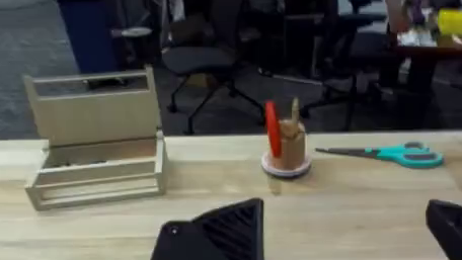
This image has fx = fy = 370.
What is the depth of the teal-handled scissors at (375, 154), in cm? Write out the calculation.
True span ≈ 16.8 cm
Edge pixels: (338, 154), (441, 154)
Apparent span = 441 − 338 = 103 px
Depth = focal length × true span / apparent span = 370 × 16.8 / 103 = 60.3 cm
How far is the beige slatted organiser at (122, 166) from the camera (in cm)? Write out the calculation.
True span ≈ 17.9 cm
Edge pixels: (47, 142), (161, 133)
Apparent span = √((161 − 47)² + (142 − 133)²) = 114 px
Depth = focal length × true span / apparent span = 370 × 17.9 / 114 = 58.1 cm
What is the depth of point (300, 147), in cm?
57.0
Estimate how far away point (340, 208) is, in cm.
52.4
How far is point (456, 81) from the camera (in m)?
3.258
